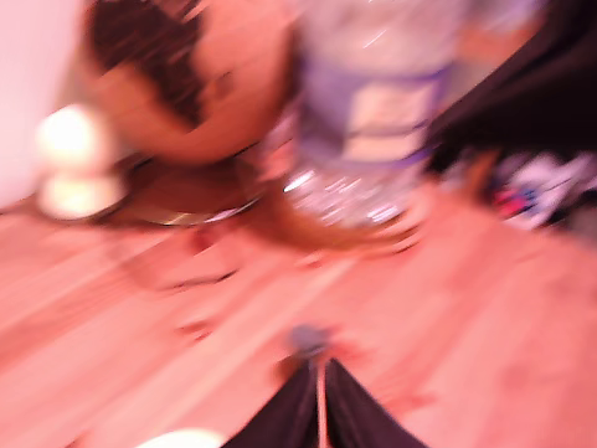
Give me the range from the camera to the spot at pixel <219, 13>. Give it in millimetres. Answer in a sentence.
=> Looking through the camera, the spot at pixel <219, 13> is about 525 millimetres away.
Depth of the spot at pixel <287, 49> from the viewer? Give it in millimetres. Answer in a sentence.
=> The distance from the camera to the spot at pixel <287, 49> is 569 millimetres.
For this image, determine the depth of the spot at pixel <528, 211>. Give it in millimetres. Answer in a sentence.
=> In this image, the depth of the spot at pixel <528, 211> is roughly 735 millimetres.
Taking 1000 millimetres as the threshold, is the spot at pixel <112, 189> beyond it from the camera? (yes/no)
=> No.
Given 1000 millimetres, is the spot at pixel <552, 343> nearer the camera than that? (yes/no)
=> Yes.
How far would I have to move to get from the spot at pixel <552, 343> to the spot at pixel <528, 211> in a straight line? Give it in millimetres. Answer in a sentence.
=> The vector from the spot at pixel <552, 343> to the spot at pixel <528, 211> has a length of 247 millimetres.
